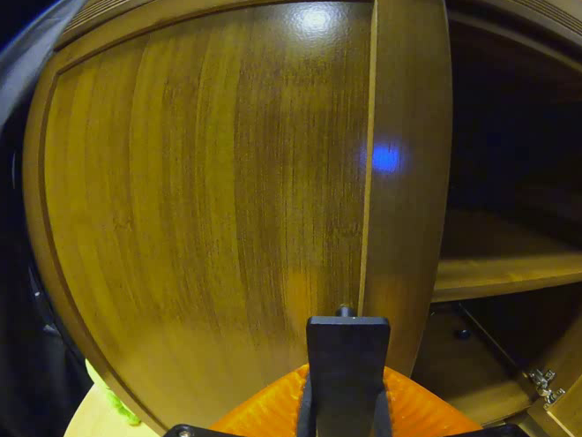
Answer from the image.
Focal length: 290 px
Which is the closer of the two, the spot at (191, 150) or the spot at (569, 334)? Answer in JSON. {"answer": "spot at (191, 150)"}
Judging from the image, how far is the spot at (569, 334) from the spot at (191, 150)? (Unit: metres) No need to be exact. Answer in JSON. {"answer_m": 0.43}
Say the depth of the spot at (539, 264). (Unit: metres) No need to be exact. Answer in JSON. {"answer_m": 0.17}
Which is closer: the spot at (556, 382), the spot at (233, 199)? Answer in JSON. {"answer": "spot at (233, 199)"}
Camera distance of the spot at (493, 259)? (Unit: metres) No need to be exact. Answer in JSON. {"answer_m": 0.19}
